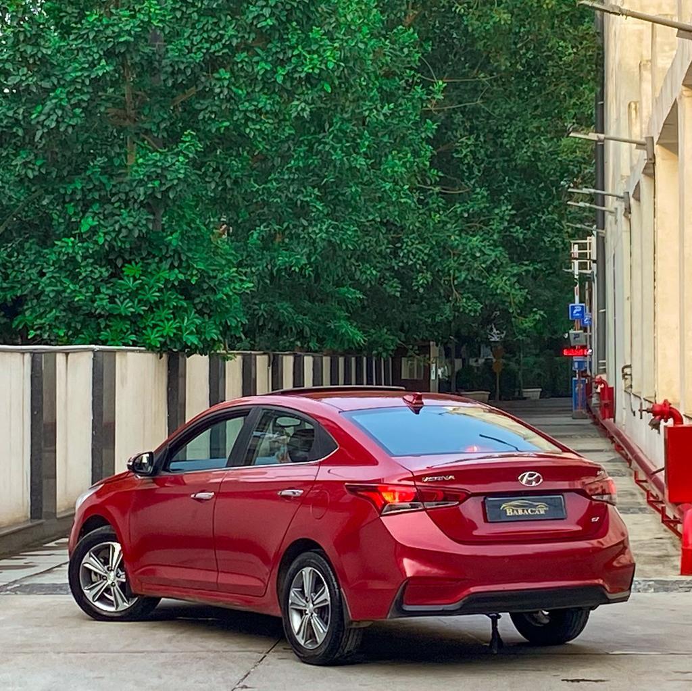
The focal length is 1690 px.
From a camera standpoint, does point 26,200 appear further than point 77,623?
Yes

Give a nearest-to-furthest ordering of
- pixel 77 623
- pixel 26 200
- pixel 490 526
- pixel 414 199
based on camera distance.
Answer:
pixel 490 526
pixel 77 623
pixel 26 200
pixel 414 199

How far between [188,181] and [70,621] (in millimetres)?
12706

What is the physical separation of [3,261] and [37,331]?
1.46 m

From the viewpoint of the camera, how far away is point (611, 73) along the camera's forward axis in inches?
1826

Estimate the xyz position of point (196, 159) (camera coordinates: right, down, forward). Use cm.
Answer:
(-225, -279, 2539)

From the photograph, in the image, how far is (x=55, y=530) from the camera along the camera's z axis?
17.7m

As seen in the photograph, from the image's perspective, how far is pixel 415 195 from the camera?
3862cm

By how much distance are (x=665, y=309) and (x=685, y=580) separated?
1099 cm

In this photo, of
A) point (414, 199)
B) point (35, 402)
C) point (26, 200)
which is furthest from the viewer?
point (414, 199)

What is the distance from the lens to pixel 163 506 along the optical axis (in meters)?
10.5

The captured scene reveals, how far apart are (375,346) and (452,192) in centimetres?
490

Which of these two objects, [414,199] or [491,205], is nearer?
[414,199]

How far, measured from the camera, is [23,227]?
2503cm

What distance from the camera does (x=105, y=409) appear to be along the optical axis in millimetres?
20438

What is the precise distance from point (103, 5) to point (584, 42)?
2553 centimetres

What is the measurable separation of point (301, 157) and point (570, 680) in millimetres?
23212

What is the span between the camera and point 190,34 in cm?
2394

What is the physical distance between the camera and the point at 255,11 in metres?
24.0

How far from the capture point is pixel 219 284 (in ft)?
79.0

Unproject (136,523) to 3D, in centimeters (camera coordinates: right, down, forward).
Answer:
(-134, 113, 1076)

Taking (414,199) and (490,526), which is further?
(414,199)

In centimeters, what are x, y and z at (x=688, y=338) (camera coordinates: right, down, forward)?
(370, -7, 1825)
